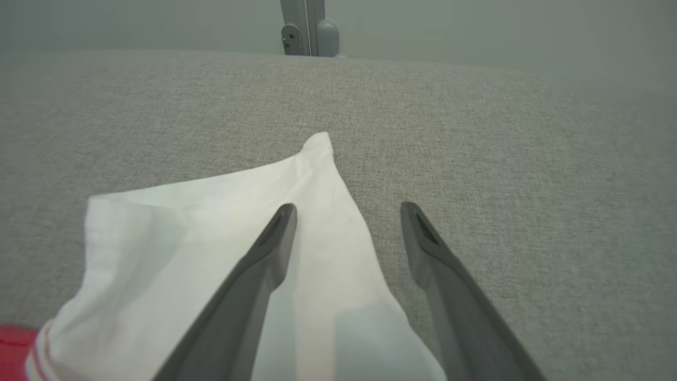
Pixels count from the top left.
closer: the grey metal post at (306, 26) or point (174, 122): point (174, 122)
